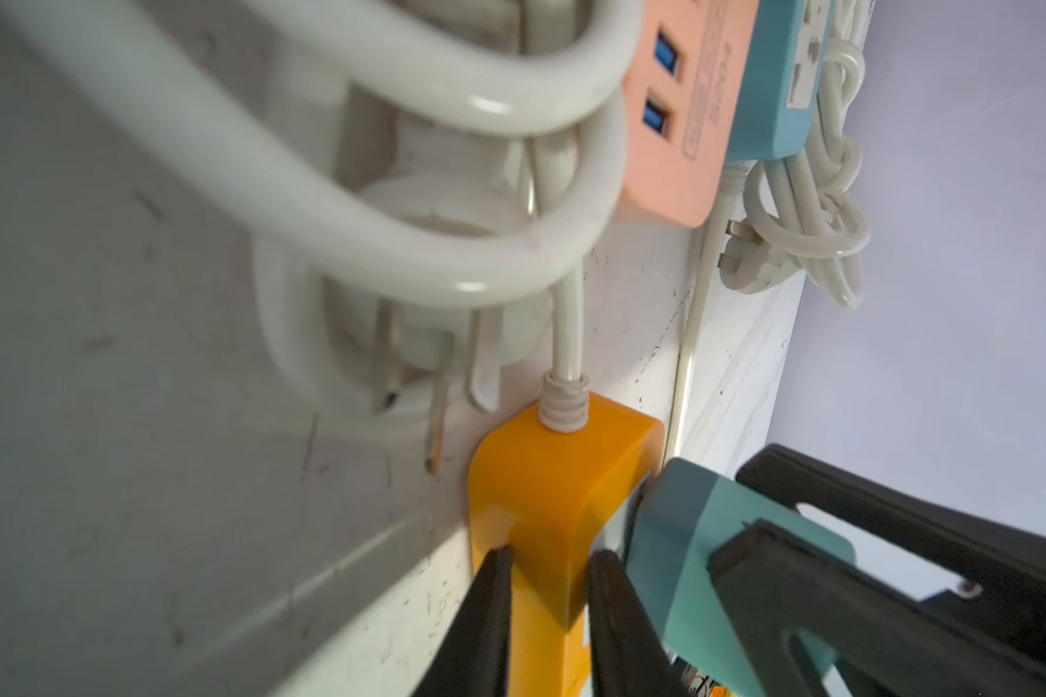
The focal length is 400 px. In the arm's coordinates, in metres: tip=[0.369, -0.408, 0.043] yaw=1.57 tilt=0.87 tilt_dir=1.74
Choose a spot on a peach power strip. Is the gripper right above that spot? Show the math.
Peach power strip: at (687, 67)
Going straight down, the gripper lands at: (556, 571)
Error right in the image ≈ 0.025 m
Error up in the image ≈ 0.101 m
Image right, in the arm's axes = (cos(yaw), sin(yaw)) = (cos(1.57), sin(1.57)) = (0.001, 1.000)
Image up, in the arm's axes = (-sin(yaw), cos(yaw)) = (-1.000, 0.001)
Move = error right × image right + error up × image up = 0.025 × (0.001, 1.000) + 0.101 × (-1.000, 0.001) = (-0.101, 0.025) m
Target = tip + move = (0.369, -0.408) + (-0.101, 0.025) = (0.268, -0.383) m
Distance to move = √((-0.101)² + 0.025²) = 0.104 m
Lined up (within 0.02 m)? 0.104 ≥ 0.02, so no
